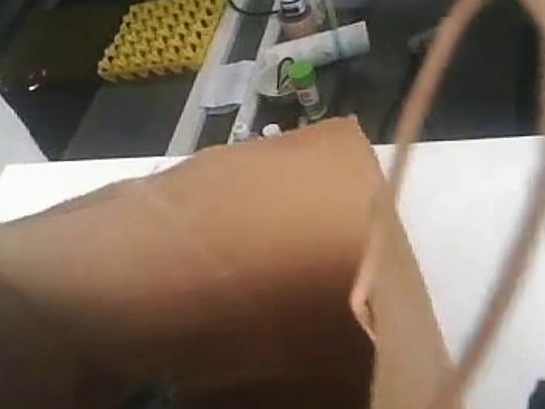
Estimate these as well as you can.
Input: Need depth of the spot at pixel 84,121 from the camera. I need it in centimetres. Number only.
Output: 212.7
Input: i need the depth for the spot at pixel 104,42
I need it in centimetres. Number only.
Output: 237.1
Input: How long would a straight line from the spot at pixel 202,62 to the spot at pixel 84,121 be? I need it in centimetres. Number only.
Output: 35.6
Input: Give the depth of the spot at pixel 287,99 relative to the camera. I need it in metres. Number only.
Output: 1.786
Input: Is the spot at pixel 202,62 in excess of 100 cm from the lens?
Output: yep
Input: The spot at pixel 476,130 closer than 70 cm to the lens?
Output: nope
